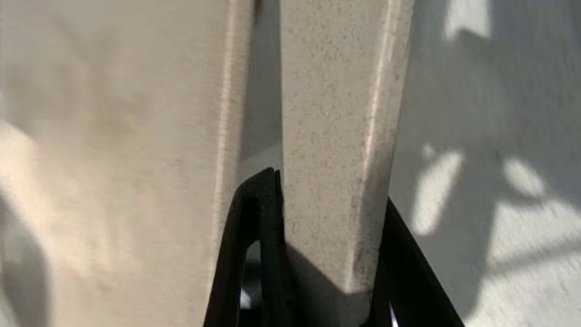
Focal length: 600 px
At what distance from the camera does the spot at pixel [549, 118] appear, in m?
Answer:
0.347 m
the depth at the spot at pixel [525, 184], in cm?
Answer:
35.4 cm
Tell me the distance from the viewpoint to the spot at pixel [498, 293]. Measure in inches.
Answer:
14.3 in
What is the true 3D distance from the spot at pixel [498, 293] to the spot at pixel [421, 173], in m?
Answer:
0.087 m
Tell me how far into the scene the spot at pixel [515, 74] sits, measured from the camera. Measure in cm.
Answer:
34.6 cm
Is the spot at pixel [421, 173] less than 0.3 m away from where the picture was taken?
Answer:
no
